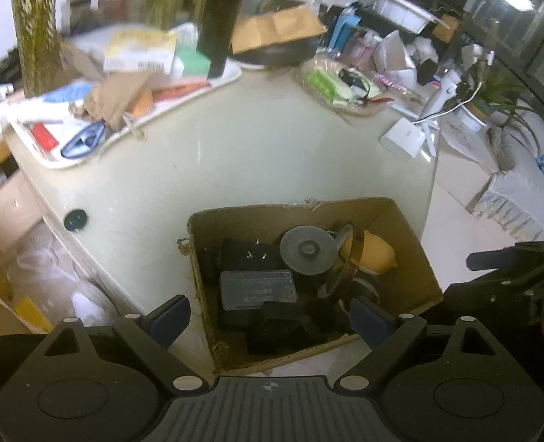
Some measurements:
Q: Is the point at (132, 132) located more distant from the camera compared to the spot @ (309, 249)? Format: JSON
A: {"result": true}
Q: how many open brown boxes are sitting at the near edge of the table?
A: just one
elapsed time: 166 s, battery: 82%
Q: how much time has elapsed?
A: 166 seconds
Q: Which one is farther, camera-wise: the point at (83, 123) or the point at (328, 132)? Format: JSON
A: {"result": "point at (328, 132)"}
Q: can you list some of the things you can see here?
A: there's an open brown box of mostly dark items, a pale table, a pair of scissors, a tray of clutter and parts of a black gripper.
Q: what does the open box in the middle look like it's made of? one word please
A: cardboard
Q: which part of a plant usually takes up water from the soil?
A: the roots
